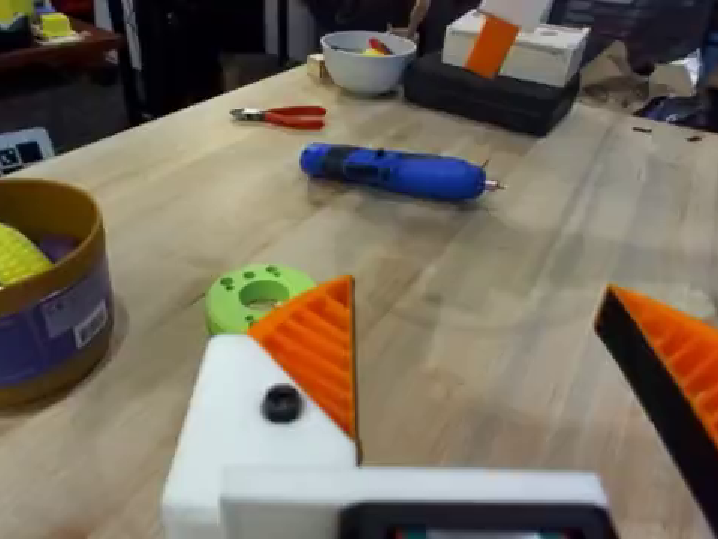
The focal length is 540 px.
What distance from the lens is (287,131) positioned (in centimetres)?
74.0

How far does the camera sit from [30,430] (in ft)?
1.079

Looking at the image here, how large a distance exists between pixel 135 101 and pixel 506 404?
2842 millimetres

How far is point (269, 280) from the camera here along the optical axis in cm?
43.3

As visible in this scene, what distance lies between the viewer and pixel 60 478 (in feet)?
1.002

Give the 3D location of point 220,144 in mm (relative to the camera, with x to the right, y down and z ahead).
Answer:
(-175, -158, 689)

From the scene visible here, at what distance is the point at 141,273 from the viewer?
46.4cm

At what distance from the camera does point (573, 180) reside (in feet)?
2.193

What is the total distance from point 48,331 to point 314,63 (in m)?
0.739

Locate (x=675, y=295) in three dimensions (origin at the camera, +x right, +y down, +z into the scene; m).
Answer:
(0.282, 0.023, 0.490)

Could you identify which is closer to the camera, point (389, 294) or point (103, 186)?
point (389, 294)

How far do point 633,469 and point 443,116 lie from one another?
60.7cm

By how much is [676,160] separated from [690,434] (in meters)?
0.706

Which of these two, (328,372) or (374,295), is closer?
(328,372)

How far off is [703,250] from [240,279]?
461 millimetres

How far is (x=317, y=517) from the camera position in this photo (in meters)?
0.101

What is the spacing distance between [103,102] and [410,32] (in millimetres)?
2894

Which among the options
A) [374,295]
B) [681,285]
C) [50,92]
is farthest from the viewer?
[50,92]

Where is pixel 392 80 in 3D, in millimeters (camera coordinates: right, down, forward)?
(52, -292, 845)

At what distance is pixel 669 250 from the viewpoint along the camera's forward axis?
552 millimetres

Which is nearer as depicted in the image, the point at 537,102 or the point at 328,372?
the point at 328,372

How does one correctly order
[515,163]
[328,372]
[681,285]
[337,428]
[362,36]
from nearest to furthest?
[337,428] < [328,372] < [681,285] < [515,163] < [362,36]

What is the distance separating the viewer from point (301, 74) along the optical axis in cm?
95.3
